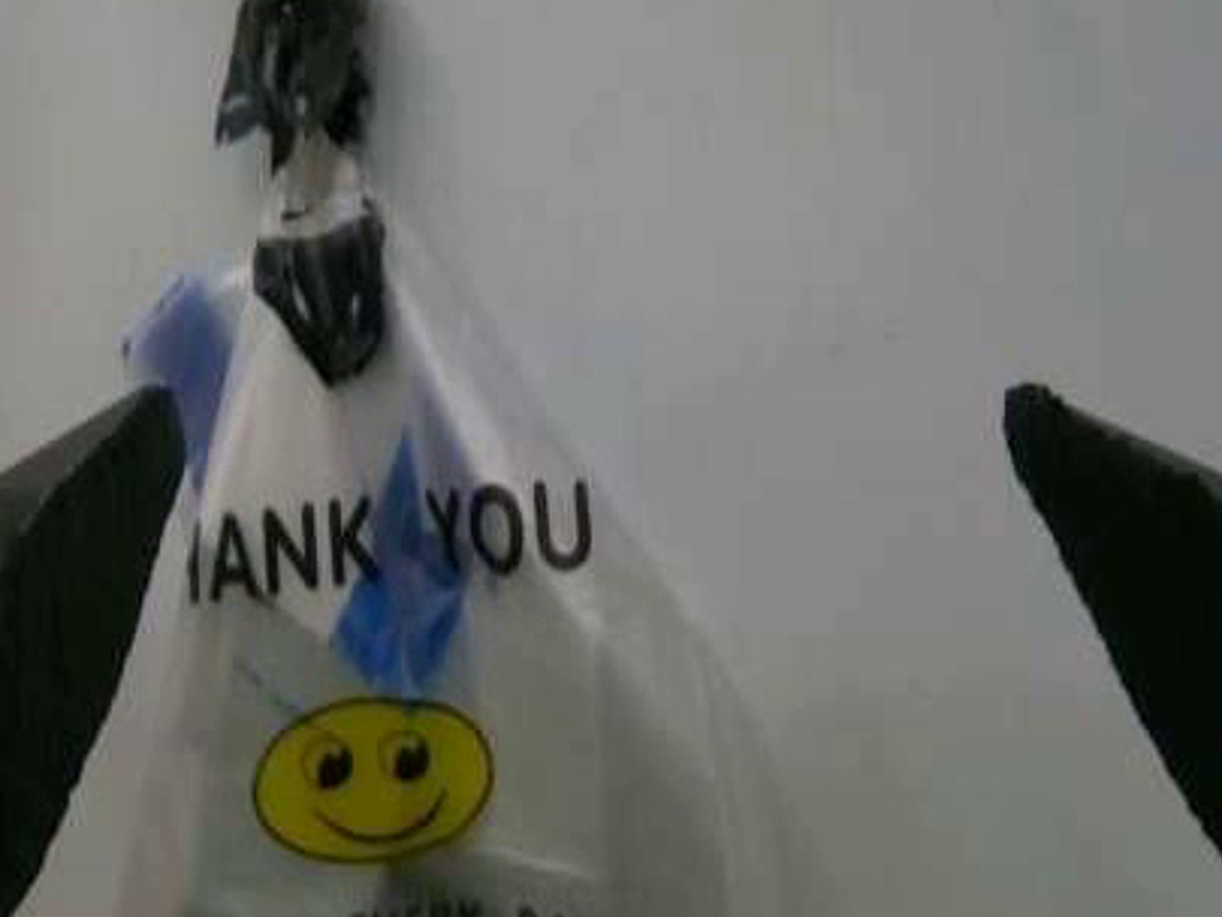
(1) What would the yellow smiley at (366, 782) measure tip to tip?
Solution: roughly 11.0 centimetres
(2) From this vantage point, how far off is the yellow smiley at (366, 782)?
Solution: roughly 44.3 centimetres
